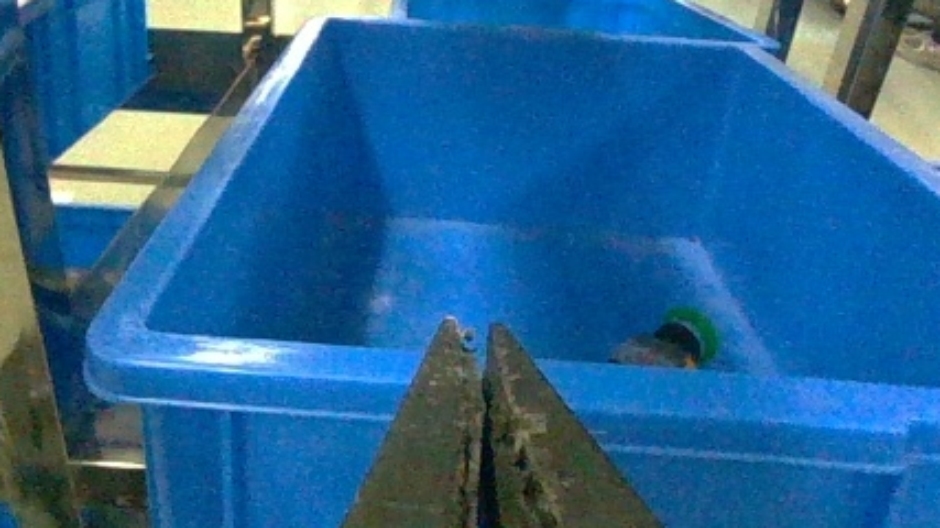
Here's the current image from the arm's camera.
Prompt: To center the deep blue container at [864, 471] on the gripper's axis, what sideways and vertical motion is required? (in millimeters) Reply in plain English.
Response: To line the gripper up with the deep blue container at [864, 471] in its own frame, it should move 130 mm to the right and 141 mm down.

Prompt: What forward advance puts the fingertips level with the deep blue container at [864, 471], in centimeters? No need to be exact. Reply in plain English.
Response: Measured along the approach axis, the fingertips are short of the deep blue container at [864, 471] by 10 cm.

